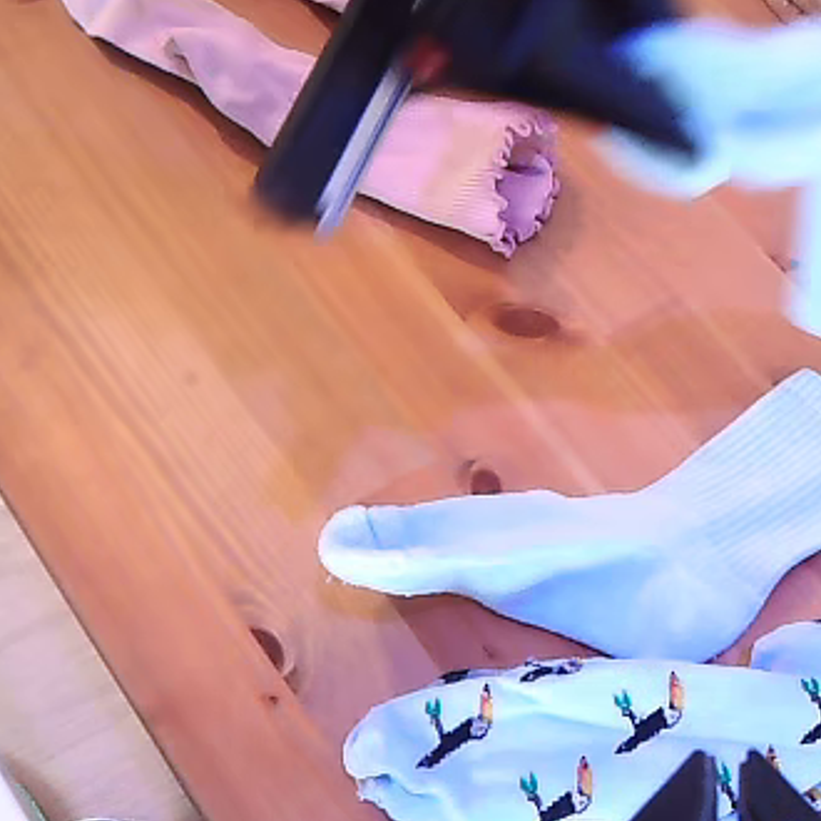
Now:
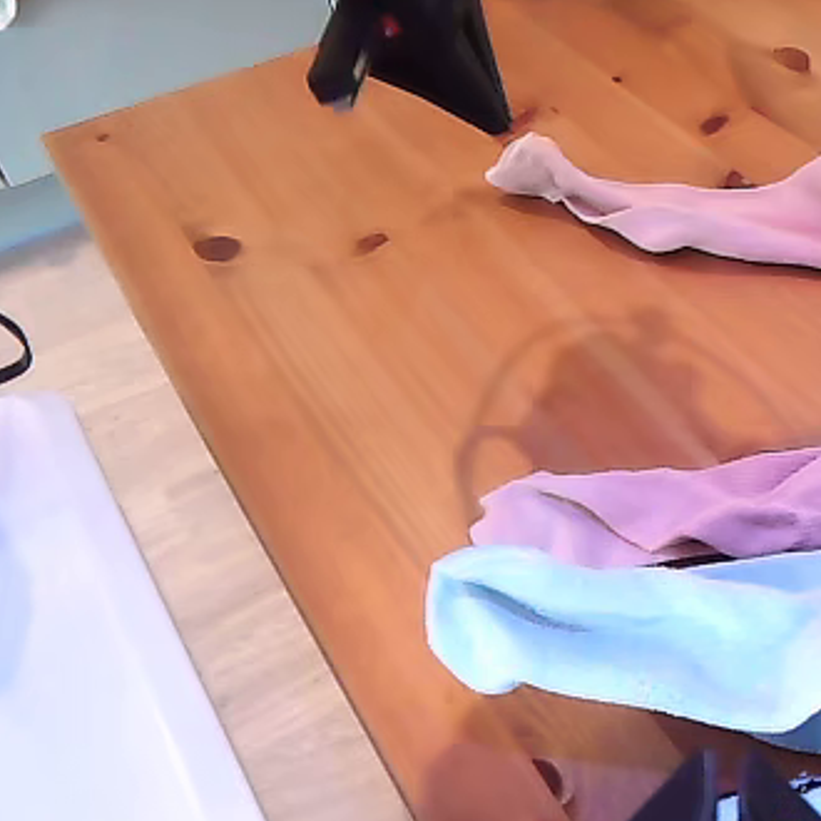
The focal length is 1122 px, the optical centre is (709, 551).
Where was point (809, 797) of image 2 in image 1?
[535, 685]
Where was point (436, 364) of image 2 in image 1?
[127, 158]
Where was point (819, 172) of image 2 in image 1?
out of view
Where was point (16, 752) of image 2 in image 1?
out of view
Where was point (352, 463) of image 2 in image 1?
[27, 274]
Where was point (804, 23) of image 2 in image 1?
out of view
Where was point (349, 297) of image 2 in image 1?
[15, 57]
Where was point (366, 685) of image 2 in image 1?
[59, 541]
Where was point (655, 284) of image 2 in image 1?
hidden
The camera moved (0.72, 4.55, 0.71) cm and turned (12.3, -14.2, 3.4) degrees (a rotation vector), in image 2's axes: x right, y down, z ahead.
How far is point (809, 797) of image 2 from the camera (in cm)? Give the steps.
In image 1: (535, 685)
Lens distortion: small
Without the rotation = (535, 685) rotated by (-12.3, 14.2, -3.4) degrees = (830, 941)
Parallax in y = 941 - 797 = 144 px
Pixels from centre = 941 - 551 = 390 px
Depth = (focal length * move down - pixels from centre * move ahead) / parallax = (1122 * 4.55 - 390 * 0.71) / 144 = (5105.1 - 276.9) / 144 = 4828.2 / 144 = 33.5 cm
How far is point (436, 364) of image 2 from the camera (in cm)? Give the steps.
In image 1: (127, 158)
Lens distortion: small
Without the rotation = (127, 158) rotated by (-12.3, 14.2, -3.4) degrees = (451, 459)
Parallax in y = 459 - 364 = 95 px
Pixels from centre = 459 - 551 = -92 px
Depth = (focal length * move down - pixels from centre * move ahead) / parallax = (1122 * 4.55 - (-92) * 0.71) / 95 = (5105.1 - (-65.32)) / 95 = 5170.42 / 95 = 54.4 cm
